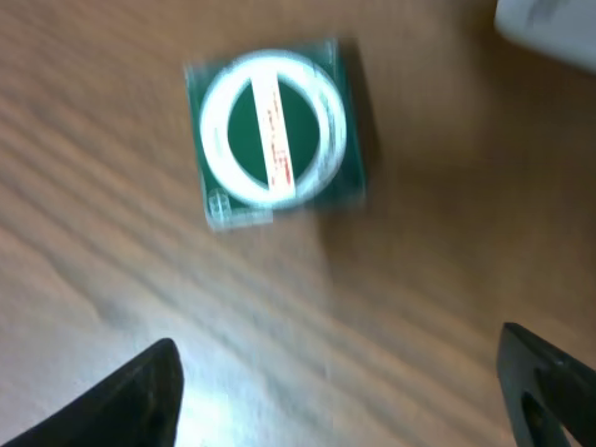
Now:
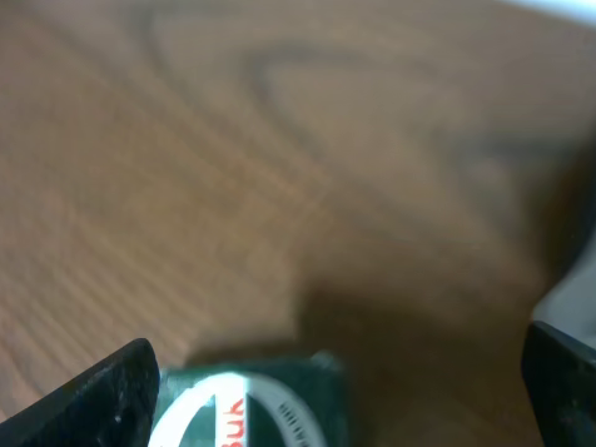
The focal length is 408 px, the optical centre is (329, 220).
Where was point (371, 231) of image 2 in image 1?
out of view
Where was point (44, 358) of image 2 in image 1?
[79, 83]
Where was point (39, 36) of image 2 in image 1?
out of view
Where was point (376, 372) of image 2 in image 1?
[364, 62]
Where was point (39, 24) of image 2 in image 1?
out of view
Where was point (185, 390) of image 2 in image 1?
[224, 66]
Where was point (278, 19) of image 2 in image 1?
out of view
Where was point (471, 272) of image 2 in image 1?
out of view
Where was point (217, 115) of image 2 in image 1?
out of view
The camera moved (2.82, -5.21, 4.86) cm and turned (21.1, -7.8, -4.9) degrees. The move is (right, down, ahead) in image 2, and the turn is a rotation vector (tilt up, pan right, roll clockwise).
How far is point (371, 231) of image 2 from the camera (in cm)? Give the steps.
In image 1: out of view, so can't triangulate
Depth by eye: about 16.3 cm
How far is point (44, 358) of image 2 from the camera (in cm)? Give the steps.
In image 1: (79, 83)
Lens distortion: small
Without the rotation = (79, 83) rotated by (-21.1, 7.8, 4.9) degrees = (166, 226)
Parallax in y = 226 - 358 = -132 px
Pixels from centre = 226 - 220 = 6 px
Depth = (focal length * move down - pixels from centre * move ahead) / parallax = (408 * (-5.21) - 6 * 4.86) / (-132) = (-2125.68 - 29.16) / (-132) = -2154.84 / (-132) = 16.3 cm
